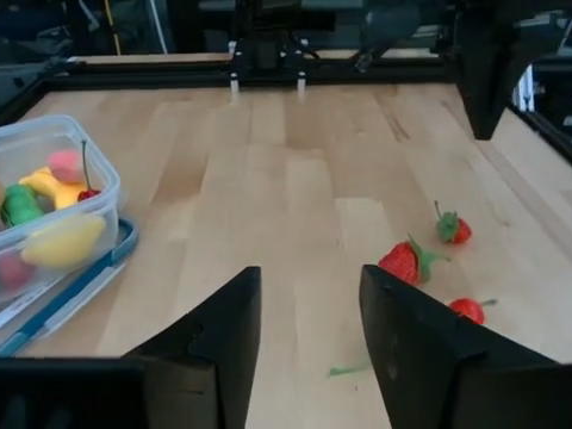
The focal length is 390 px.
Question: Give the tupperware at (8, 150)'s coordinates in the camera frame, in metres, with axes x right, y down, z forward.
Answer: [-0.248, -0.063, 0.354]

